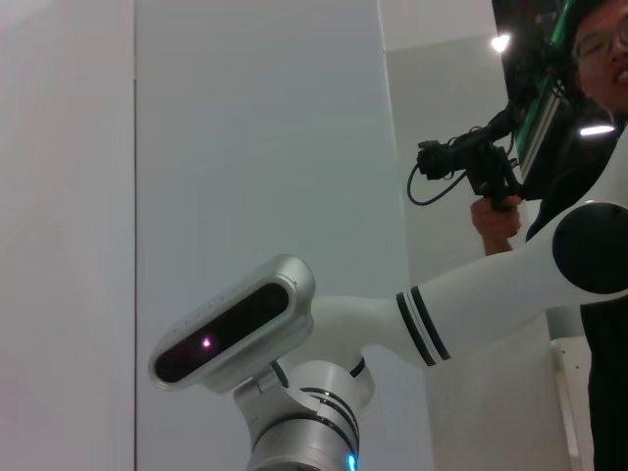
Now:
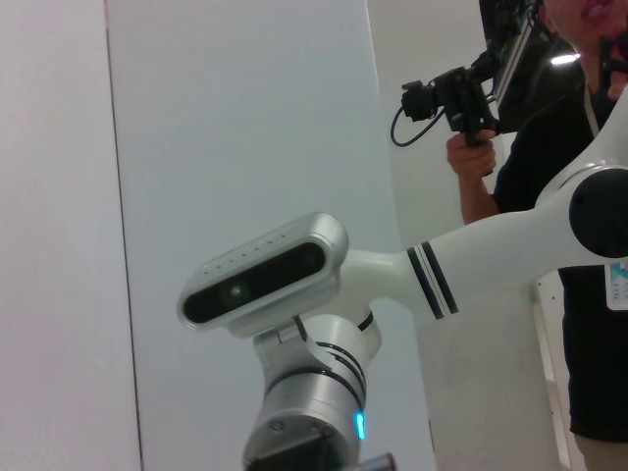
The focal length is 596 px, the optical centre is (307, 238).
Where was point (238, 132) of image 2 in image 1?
[254, 184]
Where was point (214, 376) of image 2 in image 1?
[217, 430]
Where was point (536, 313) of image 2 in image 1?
[559, 383]
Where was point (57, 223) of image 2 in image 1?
[69, 266]
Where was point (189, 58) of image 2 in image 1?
[211, 113]
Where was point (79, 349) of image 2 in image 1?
[82, 395]
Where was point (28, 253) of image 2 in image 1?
[38, 294]
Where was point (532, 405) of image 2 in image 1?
out of view
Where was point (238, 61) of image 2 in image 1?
[258, 116]
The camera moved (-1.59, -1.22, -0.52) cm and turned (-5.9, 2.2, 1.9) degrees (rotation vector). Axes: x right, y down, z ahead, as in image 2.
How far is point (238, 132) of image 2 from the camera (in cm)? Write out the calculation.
In image 1: (254, 184)
Lens distortion: small
Corrected for the turn = (254, 184) rotated by (5.9, -2.2, -1.9) degrees = (227, 123)
Parallax in x = 227 - 238 = -11 px
Pixels from centre = 227 - 307 = -80 px
Depth = (focal length · move right - pixels from centre · move ahead) / parallax = (596 · (-1.59) - (-80) · (-0.52)) / (-11) = (-947.64 - 41.6) / (-11) = -989.24 / (-11) = 89.9 cm
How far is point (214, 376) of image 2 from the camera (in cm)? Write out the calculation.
In image 1: (217, 430)
Lens distortion: small
Corrected for the turn = (217, 430) rotated by (5.9, -2.2, -1.9) degrees = (202, 368)
Parallax in x = 202 - 214 = -12 px
Pixels from centre = 202 - 307 = -105 px
Depth = (focal length · move right - pixels from centre · move ahead) / parallax = (596 · (-1.59) - (-105) · (-0.52)) / (-12) = (-947.64 - 54.6) / (-12) = -1002.24 / (-12) = 83.5 cm
